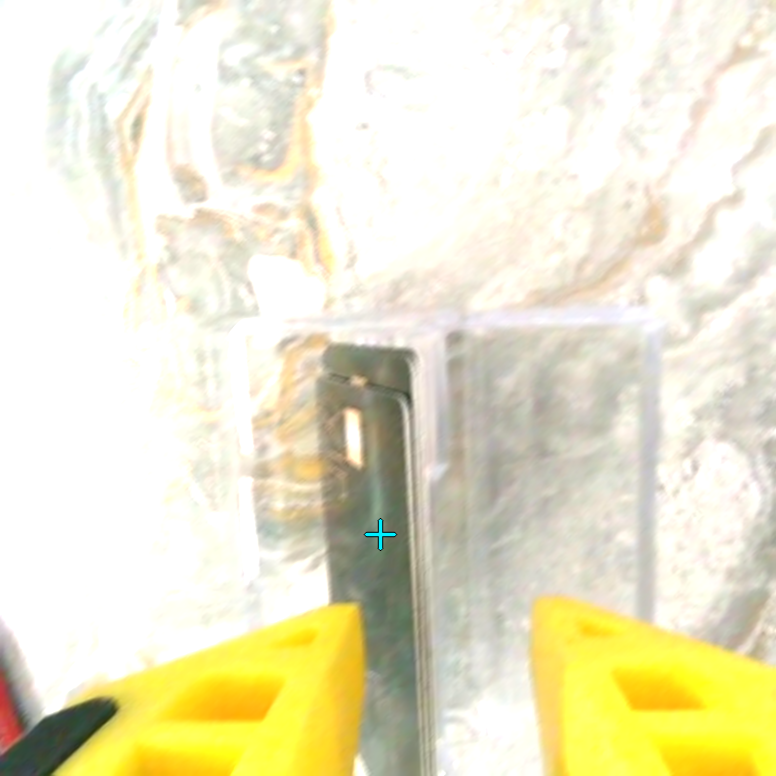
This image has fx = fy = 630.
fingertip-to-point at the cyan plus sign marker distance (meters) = 0.030
